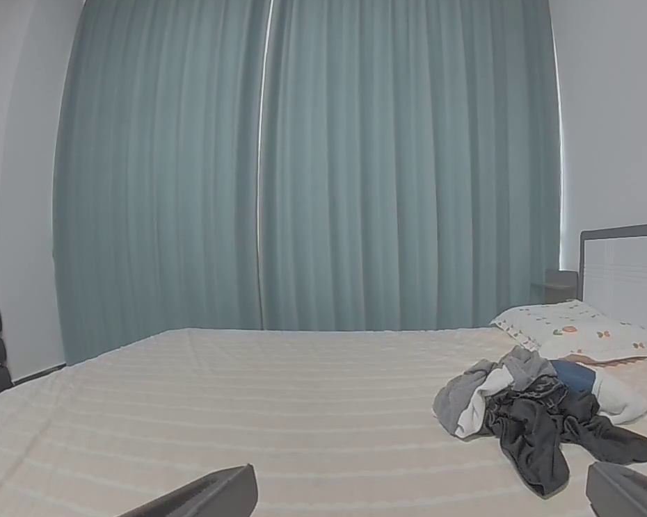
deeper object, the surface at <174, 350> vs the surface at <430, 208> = surface at <430, 208>
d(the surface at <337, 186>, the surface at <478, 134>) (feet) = 2.7
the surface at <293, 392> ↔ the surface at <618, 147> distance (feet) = 4.9
